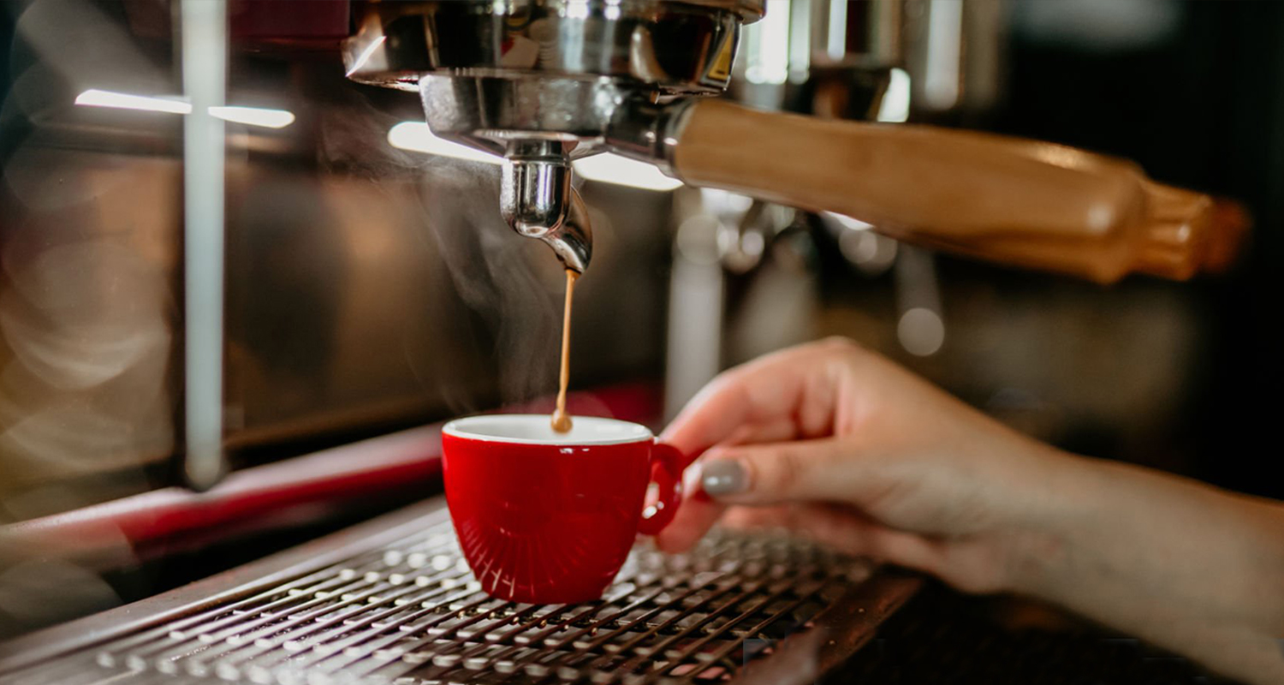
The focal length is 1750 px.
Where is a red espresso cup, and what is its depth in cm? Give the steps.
Pixel: (552, 502)
Opposite edges: (449, 507), (680, 494)
Size in pixels = sqrt((680 - 449)**2 + (507 - 494)**2) = 231 px
Real size ~ 7.1 cm
Depth = focal length * real size / size in pixels = 1750 * 7.1 / 231 = 53.8 cm
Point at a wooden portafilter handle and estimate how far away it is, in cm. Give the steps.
Pixel: (962, 193)
Opposite edges: (674, 136), (1239, 239)
Size in pixels = sqrt((1239 - 674)**2 + (239 - 136)**2) = 574 px
Real size ~ 14.4 cm
Depth = focal length * real size / size in pixels = 1750 * 14.4 / 574 = 43.9 cm
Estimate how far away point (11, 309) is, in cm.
48.6
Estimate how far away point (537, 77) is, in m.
0.470
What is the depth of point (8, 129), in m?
0.480
